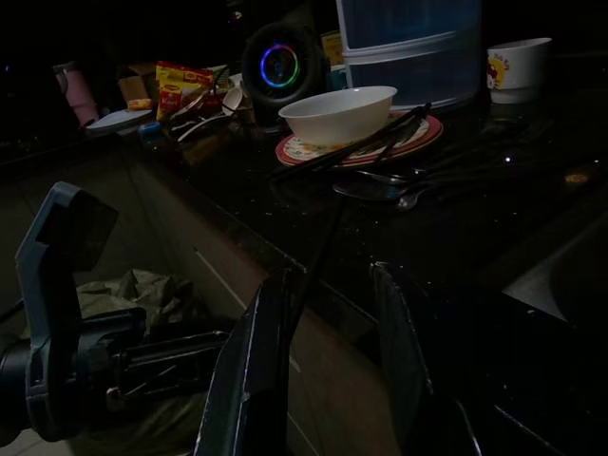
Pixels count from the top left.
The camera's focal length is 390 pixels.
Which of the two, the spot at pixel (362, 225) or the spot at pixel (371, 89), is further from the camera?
the spot at pixel (371, 89)
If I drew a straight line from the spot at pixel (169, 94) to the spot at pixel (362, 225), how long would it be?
0.924 metres
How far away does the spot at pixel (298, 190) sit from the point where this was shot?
0.444 metres
